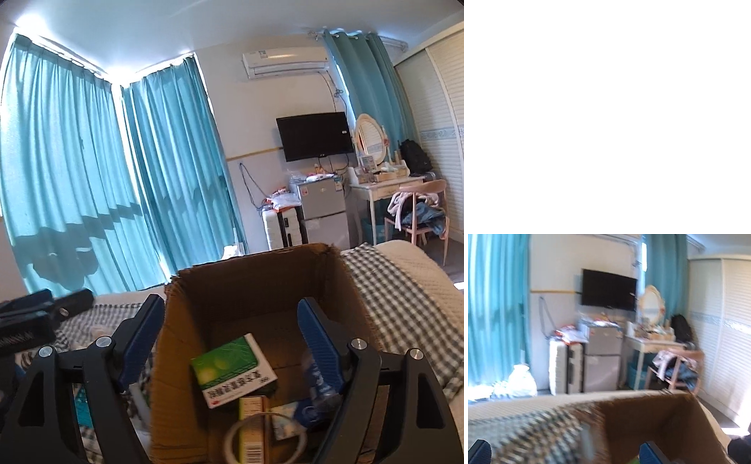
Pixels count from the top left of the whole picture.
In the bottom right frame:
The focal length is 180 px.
What is the depth value of the checked blanket at (524, 439)? Answer: 12 inches
Give the depth of the point at (693, 301) relative to the camera. Answer: 104 inches
For my depth test, please say which of the point at (619, 410) and the point at (538, 407) is the farther object. Answer: the point at (538, 407)
I need to know which is nearer the camera, the point at (524, 437) or the point at (523, 260). Answer: the point at (524, 437)
Tell me if the point at (677, 359) is beyond 100 inches from the camera. Answer: no
Looking at this photo, what's the depth of the point at (700, 389)? Answer: 100 inches
Distance from the point at (677, 359) to the checked blanket at (524, 439)? Answer: 65 inches
